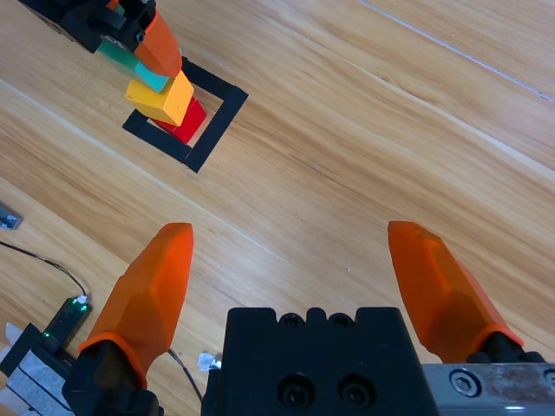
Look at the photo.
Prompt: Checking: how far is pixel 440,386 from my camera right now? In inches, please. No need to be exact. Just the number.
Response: 3

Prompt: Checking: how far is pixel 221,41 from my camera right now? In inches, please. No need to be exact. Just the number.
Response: 15

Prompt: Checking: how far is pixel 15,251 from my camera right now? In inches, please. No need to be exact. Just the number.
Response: 14

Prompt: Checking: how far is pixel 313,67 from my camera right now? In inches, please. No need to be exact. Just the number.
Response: 14

